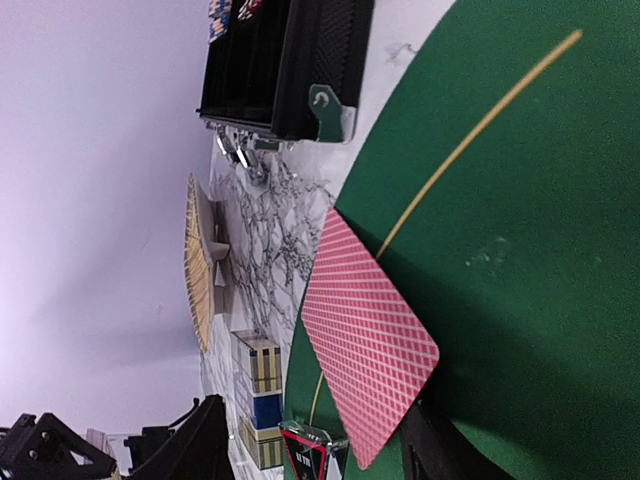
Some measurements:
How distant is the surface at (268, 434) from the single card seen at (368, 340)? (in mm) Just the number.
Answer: 138
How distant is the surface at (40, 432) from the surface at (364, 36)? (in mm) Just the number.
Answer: 320
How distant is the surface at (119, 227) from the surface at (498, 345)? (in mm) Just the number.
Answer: 579
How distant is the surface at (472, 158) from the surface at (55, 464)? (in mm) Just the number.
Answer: 290
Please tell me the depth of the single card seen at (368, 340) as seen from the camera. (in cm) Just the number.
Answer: 11.2
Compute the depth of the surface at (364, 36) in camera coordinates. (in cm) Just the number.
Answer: 11.9
